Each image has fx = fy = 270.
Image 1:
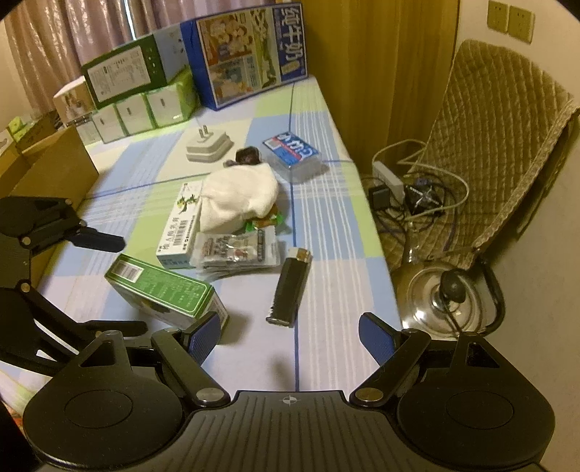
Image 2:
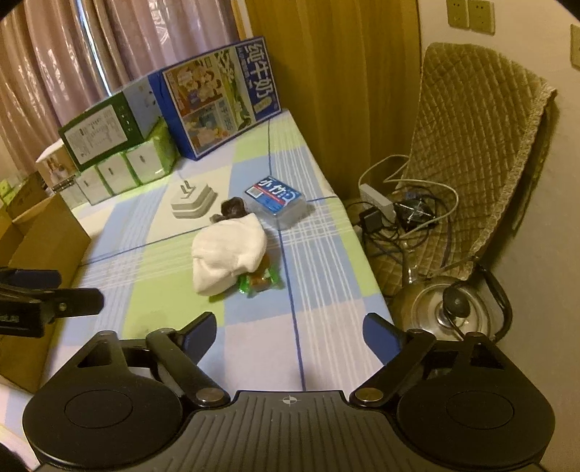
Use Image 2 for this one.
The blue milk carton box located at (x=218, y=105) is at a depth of 53.3 cm.
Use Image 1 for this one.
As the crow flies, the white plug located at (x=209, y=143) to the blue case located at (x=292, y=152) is 14.4 cm.
